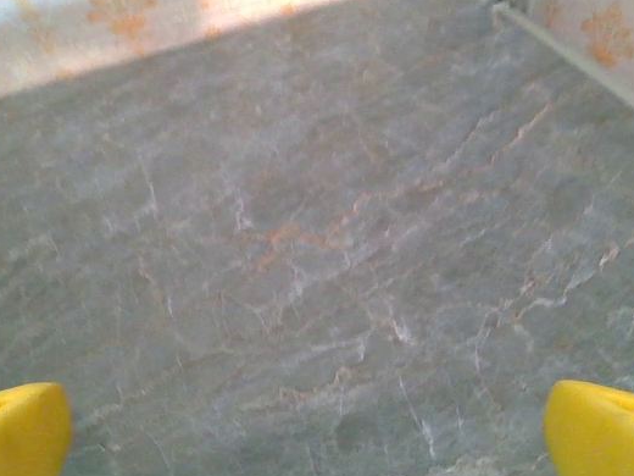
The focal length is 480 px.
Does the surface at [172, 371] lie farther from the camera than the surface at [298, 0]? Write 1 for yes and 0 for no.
0
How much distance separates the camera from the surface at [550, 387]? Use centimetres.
17.0cm.
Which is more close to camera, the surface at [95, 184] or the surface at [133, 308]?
The surface at [133, 308].
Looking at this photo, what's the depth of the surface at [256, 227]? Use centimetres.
24.6cm.
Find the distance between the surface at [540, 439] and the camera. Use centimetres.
15.9cm.
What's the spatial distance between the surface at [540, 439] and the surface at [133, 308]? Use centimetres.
17.6cm.
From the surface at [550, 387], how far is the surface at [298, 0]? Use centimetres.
38.4cm.
